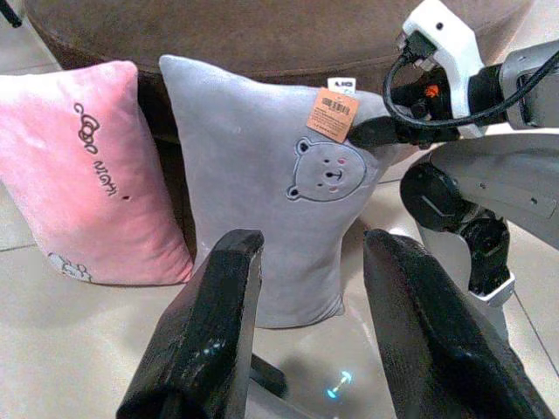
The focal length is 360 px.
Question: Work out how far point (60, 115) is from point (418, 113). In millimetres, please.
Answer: 377

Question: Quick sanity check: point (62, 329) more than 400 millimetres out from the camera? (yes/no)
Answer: Yes

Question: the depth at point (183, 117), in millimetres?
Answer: 372

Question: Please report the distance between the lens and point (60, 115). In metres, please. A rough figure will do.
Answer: 0.39

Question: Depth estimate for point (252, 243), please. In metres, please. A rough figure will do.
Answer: 0.09

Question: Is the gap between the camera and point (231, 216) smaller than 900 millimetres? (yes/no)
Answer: Yes

